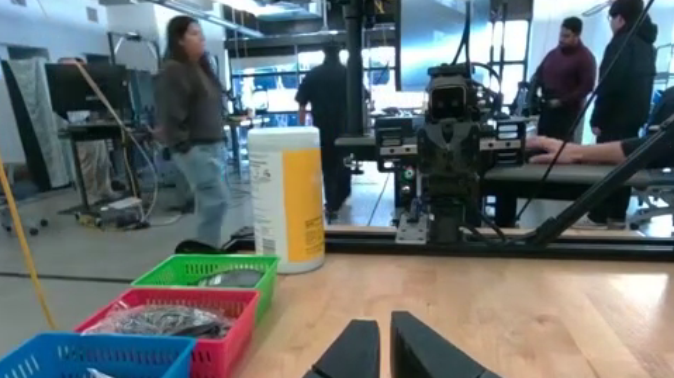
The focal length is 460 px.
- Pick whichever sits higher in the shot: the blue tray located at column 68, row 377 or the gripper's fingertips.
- the gripper's fingertips
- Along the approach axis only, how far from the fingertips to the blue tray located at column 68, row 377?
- 250 mm
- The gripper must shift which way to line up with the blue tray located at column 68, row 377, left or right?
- left
